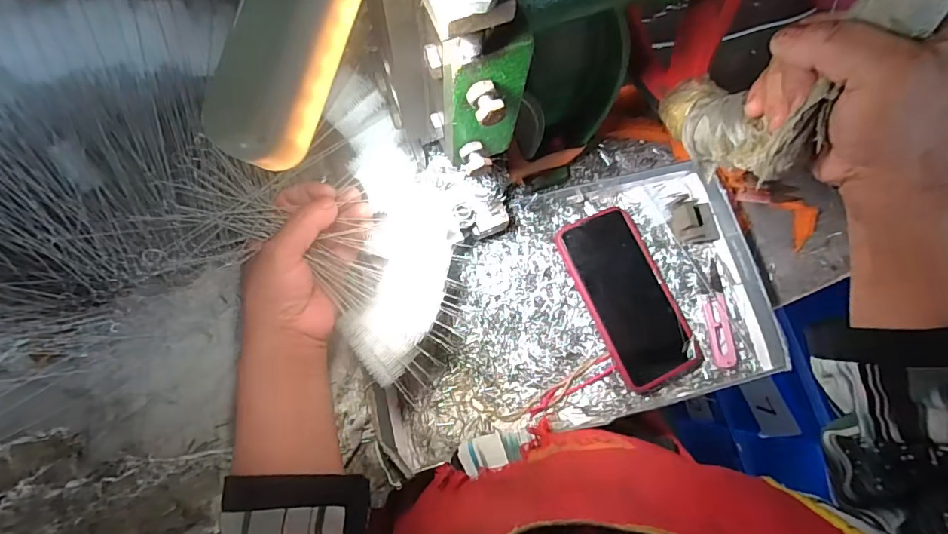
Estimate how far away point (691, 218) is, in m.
0.444
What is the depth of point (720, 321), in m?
0.445
